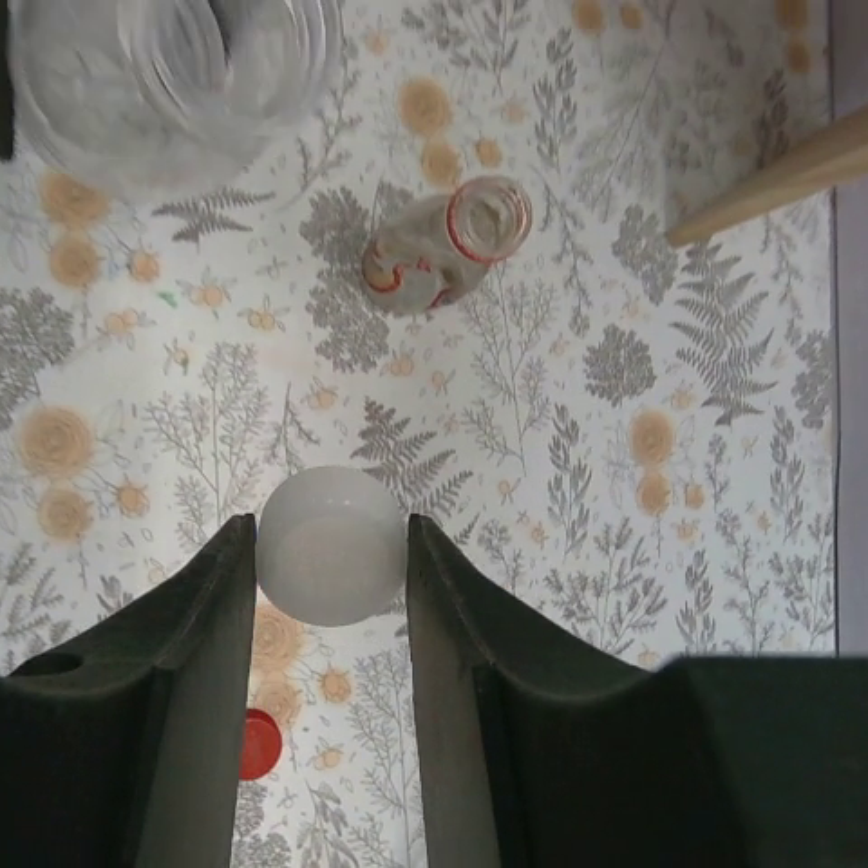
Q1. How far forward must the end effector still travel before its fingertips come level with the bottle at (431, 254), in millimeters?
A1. 249 mm.

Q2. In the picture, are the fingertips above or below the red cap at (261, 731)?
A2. Above.

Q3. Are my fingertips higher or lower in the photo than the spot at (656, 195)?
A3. Lower.

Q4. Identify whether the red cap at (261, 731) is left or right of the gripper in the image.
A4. Left.

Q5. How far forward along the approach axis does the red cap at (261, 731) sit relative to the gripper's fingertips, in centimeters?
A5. 5.9 cm.

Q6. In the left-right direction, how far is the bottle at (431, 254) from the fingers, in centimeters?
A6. Right 5.0 cm.

